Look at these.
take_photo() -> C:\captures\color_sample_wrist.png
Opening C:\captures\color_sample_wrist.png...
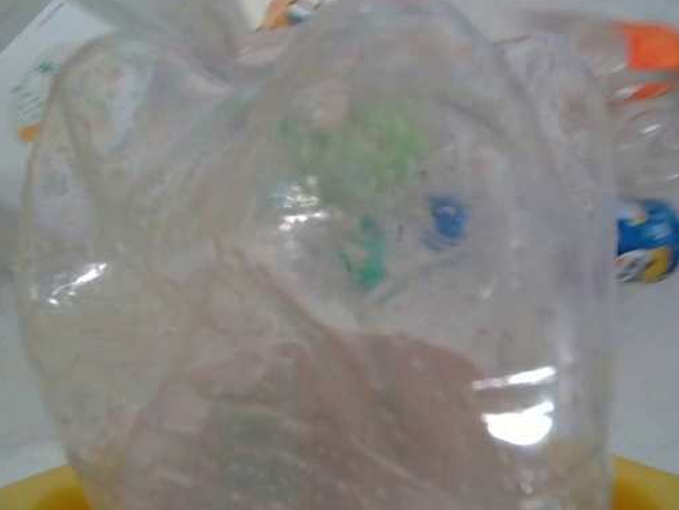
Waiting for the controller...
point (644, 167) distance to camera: 38.1 cm.
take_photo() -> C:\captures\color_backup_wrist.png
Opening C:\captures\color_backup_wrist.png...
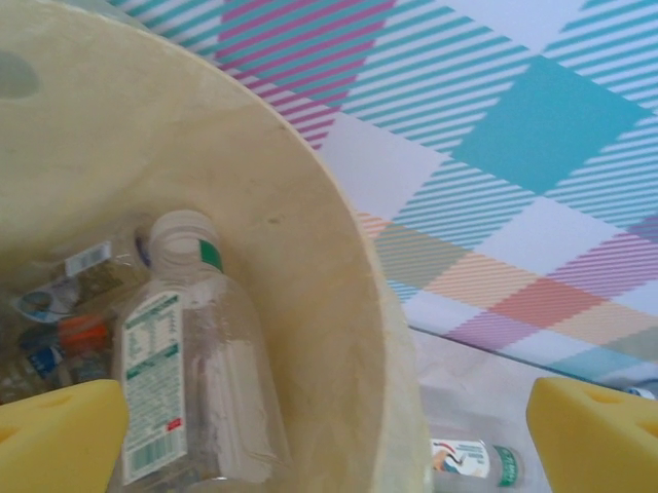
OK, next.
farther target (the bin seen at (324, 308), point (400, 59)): Point (400, 59).
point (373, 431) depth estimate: 12.7 cm.
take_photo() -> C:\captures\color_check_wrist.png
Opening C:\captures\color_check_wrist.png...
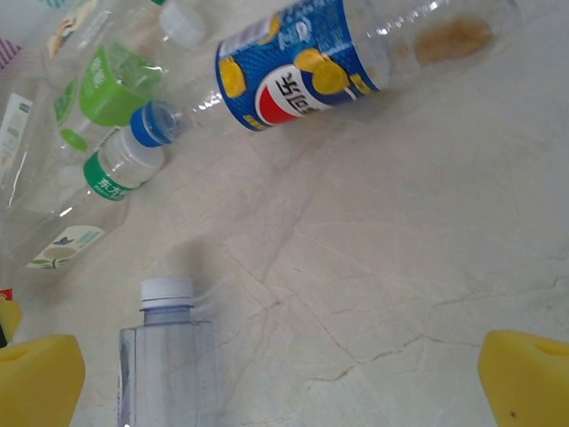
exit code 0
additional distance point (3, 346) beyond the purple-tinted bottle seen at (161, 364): 7.8 cm.
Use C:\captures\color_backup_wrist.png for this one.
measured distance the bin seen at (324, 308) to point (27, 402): 12.0 cm.
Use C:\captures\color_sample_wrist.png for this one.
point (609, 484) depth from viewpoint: 6.9 cm.
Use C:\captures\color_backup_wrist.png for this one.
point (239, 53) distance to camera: 25.1 cm.
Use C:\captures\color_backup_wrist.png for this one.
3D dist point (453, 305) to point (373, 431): 37.3 cm.
